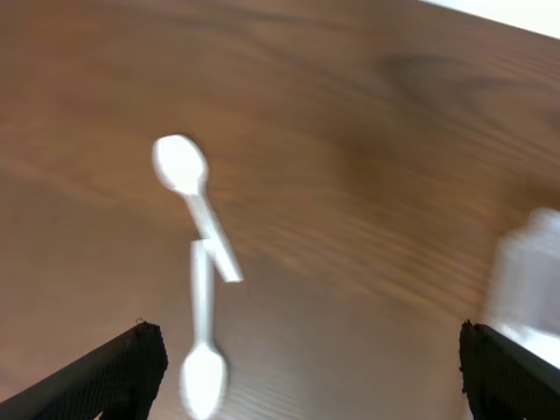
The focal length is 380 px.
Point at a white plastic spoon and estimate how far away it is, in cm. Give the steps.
Location: (180, 161)
Endpoints: (166, 136), (238, 280)
Span in pixels = sqrt((238 - 166)**2 + (280 - 136)**2) = 161 px
True span ~ 17.9 cm
Distance from the camera = focal length * true span / span in pixels = 380 * 17.9 / 161 = 42.2 cm
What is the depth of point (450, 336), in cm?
37.6
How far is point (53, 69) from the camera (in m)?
0.448
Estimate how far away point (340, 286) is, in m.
0.388
